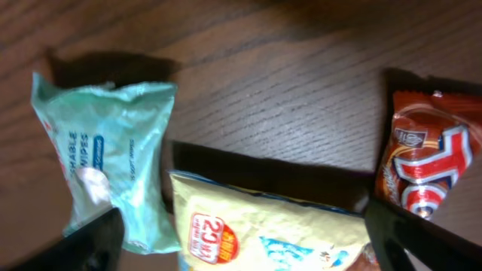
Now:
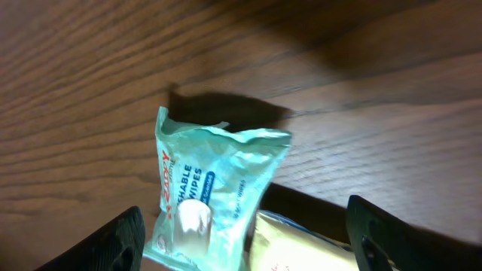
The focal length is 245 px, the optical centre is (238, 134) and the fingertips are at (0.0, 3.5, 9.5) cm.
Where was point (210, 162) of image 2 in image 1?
[96, 126]
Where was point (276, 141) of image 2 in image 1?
[162, 95]
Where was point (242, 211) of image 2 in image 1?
[137, 171]
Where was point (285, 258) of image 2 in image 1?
[201, 214]
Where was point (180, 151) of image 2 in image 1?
[62, 119]
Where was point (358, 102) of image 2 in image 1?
[240, 45]
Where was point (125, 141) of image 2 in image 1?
[19, 120]
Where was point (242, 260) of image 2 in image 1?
[164, 222]
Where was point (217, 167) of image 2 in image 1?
[104, 130]
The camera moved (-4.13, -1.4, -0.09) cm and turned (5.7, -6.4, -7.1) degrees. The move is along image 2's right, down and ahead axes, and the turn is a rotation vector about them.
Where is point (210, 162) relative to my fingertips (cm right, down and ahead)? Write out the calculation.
Match in image 1: (96, 126)
Lens distortion: small
Without the rotation = (96, 126) rotated by (-5.7, 6.4, 7.1) degrees = (131, 135)
Disparity in x = 131 - 210 = -79 px
Pixels from centre = 131 - 238 = -107 px
Depth = (focal length × move right - pixels from centre × move ahead) / disparity = (245 × (-4.13) - (-107) × (-0.09)) / (-79) = (-1011.85 - 9.63) / (-79) = -1021.48 / (-79) = 12.9 cm
Right of the camera = (x - centre x) × depth / focal length = (210 - 238) × 12.9 / 245 = -1.5 cm
Down from the camera = (y - centre y) × depth / focal length = (162 - 134) × 12.9 / 245 = 1.5 cm
From the fingertips = (right, down, depth) - fingertips = (-1.5, 1.5, 12.9) - (0.0, 3.5, 9.5) = (-1.5, -2.0, 3.4) cm
Between the fingers? no
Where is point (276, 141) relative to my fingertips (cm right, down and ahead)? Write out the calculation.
Match in image 1: (162, 95)
Lens distortion: small
Without the rotation = (162, 95) rotated by (-5.7, 6.4, 7.1) degrees = (195, 113)
Disparity in x = 195 - 276 = -81 px
Pixels from centre = 195 - 238 = -43 px
Depth = (focal length × move right - pixels from centre × move ahead) / disparity = (245 × (-4.13) - (-43) × (-0.09)) / (-81) = (-1011.85 - 3.87) / (-81) = -1015.72 / (-81) = 12.5 cm
Right of the camera = (x - centre x) × depth / focal length = (276 - 238) × 12.5 / 245 = 1.9 cm
Down from the camera = (y - centre y) × depth / focal length = (141 - 134) × 12.5 / 245 = 0.4 cm
From the fingertips = (right, down, depth) - fingertips = (1.9, 0.4, 12.5) - (0.0, 3.5, 9.5) = (1.9, -3.1, 3.0) cm
Between the fingers? no
